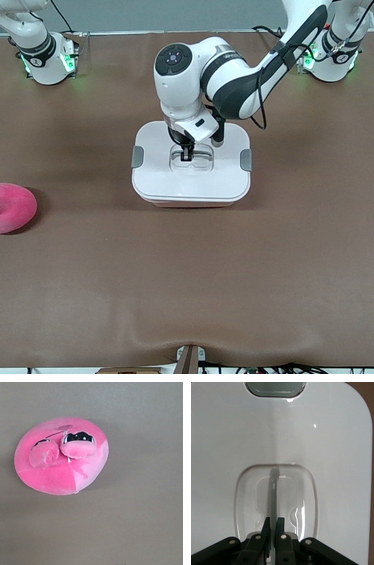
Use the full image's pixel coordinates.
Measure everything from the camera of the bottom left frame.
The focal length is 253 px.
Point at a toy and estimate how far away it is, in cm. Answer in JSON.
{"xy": [61, 456], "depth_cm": 41.5}
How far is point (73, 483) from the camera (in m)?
0.456
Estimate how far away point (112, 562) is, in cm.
63.0
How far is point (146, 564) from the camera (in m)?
0.628
